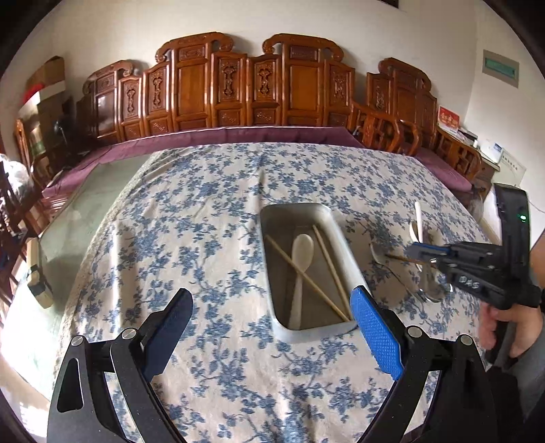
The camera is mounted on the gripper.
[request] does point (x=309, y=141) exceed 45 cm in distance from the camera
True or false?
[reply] True.
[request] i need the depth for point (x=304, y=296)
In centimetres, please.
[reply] About 28.6 cm.
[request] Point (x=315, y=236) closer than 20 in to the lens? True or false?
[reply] True.
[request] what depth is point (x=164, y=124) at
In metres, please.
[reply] About 1.126 m.
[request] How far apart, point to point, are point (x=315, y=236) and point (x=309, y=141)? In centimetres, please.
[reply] About 80.0 cm.
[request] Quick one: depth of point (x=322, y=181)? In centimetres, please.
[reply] About 51.3 cm.
